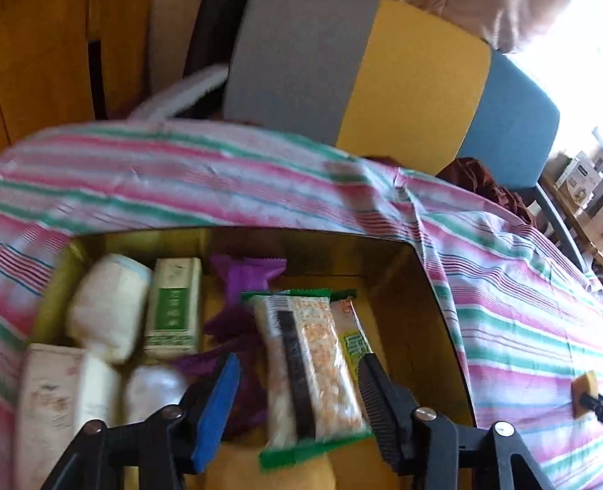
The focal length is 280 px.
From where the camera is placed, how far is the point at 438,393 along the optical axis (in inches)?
6.25

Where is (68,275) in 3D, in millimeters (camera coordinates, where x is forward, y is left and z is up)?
(155, 175, -16)

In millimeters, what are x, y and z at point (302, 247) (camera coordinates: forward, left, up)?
(213, -1, -2)

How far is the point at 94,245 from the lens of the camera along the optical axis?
173 millimetres

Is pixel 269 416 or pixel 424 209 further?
pixel 424 209

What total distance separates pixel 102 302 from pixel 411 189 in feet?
1.481

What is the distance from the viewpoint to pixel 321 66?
2.295 feet

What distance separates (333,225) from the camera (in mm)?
289

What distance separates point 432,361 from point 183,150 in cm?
36.1

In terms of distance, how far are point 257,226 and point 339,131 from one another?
28.06 inches

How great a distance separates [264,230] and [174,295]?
77mm

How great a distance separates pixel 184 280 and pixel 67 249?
0.101m

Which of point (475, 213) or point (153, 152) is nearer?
point (153, 152)

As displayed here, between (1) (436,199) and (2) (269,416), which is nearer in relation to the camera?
(2) (269,416)

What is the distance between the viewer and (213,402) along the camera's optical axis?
0.246ft

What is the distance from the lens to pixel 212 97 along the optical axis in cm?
78.9

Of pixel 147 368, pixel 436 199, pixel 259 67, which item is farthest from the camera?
pixel 259 67

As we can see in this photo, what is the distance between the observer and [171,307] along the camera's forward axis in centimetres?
16.5

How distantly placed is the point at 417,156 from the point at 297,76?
438 millimetres

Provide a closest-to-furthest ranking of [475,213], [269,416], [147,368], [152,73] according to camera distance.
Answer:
[269,416] < [147,368] < [475,213] < [152,73]

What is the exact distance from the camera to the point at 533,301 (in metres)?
0.303

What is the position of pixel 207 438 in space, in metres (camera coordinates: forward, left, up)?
(0.063, 0.028, -0.055)

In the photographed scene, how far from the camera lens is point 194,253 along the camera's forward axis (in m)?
0.201
